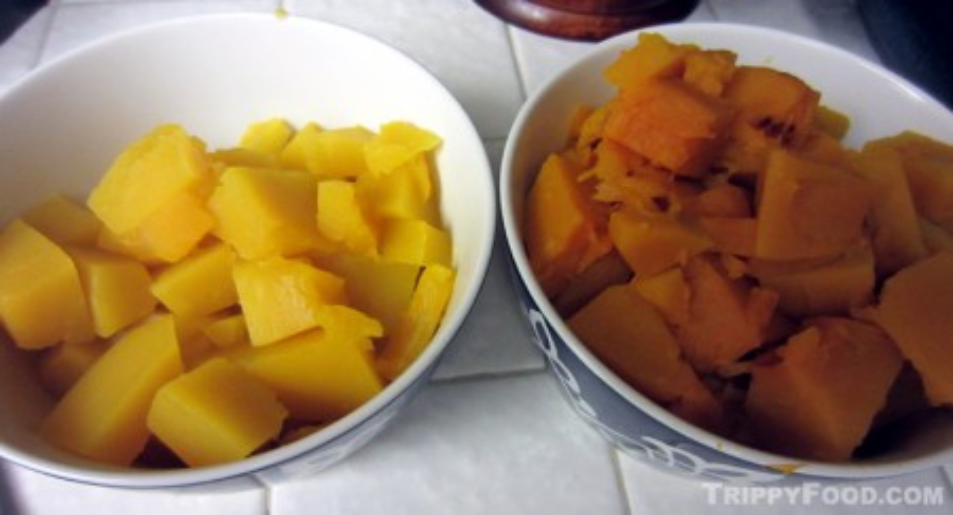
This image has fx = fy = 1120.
camera to the cubed pumpkin pieces located at x=822, y=388 longer than camera to the ceramic tile located at x=492, y=318?

No.

Compare the depth of point x=846, y=265 and point x=382, y=58; which is closer to the camera?

Closer: point x=846, y=265

In this picture, how far from the camera is the pale yellow squash cube located at x=117, y=395?

Close to 307 millimetres.

